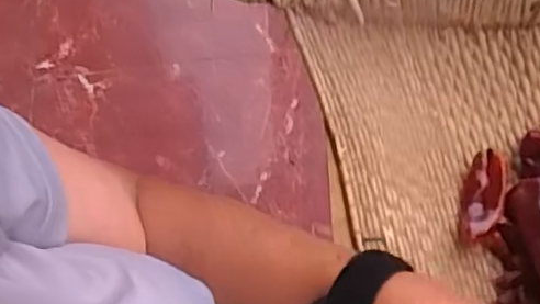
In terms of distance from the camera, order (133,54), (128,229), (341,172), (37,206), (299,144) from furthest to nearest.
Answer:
(133,54) > (299,144) > (341,172) > (128,229) > (37,206)

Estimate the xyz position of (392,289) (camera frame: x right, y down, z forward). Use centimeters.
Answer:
(5.3, 5.9, 30.4)

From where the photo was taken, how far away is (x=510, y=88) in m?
0.520

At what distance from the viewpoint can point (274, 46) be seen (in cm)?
111.9

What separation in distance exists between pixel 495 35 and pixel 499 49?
0.43 inches

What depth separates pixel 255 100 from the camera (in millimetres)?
1081

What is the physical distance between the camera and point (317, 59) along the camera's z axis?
19.68 inches

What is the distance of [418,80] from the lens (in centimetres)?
51.0

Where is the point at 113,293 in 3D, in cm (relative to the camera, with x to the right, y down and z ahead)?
(-6.0, 5.5, 26.9)

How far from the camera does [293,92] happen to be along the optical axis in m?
1.093

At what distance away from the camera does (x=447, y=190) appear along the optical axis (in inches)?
18.89

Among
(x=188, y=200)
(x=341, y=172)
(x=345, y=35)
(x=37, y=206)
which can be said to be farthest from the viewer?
(x=345, y=35)

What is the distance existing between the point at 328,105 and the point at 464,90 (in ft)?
0.349

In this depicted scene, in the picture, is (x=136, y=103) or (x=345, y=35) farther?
(x=136, y=103)

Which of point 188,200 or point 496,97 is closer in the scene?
point 188,200

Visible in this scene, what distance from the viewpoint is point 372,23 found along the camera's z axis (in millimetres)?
514

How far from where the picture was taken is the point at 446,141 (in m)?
0.499

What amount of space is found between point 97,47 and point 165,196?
78.1cm

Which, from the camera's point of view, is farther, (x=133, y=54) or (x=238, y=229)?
(x=133, y=54)

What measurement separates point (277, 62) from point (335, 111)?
2.065ft

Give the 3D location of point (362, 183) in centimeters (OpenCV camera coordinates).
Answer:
(6.1, 2.1, 46.3)

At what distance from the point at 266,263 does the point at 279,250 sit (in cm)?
1.0
